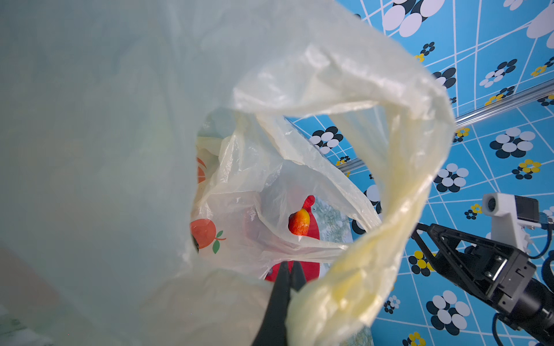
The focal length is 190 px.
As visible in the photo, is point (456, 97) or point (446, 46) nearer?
point (446, 46)

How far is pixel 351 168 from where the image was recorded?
0.993 meters

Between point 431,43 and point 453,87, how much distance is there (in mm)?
213

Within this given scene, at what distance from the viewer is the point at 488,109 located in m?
0.736

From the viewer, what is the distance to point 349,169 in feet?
3.286

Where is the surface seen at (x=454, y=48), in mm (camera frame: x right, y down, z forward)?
(484, -311, 566)

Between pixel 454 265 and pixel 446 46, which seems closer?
pixel 454 265

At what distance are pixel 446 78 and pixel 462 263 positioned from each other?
2.067 feet

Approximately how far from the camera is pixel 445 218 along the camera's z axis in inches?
28.08

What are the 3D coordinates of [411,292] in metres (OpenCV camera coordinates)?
(0.438, 0.439, 0.692)

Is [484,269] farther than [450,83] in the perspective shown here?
No

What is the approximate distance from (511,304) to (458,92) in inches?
27.61

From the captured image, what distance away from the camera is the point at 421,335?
2.085ft

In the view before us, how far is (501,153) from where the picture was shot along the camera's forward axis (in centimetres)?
68.5

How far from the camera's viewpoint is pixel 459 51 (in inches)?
22.57

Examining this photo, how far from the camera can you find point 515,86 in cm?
67.7

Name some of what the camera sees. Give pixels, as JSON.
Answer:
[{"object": "plastic bag", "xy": [329, 75]}]

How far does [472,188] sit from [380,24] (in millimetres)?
633
